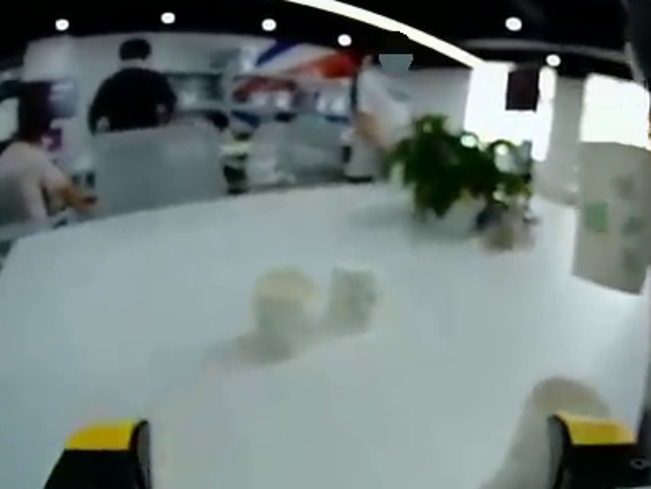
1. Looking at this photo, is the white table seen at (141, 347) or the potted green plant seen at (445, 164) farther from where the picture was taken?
potted green plant
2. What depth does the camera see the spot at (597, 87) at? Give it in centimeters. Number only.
363.1
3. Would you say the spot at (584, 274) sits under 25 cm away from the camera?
Yes
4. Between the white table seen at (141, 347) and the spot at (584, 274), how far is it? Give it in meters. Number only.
0.454
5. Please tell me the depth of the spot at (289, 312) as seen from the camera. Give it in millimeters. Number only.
369
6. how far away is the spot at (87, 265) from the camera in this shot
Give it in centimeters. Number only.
59.4
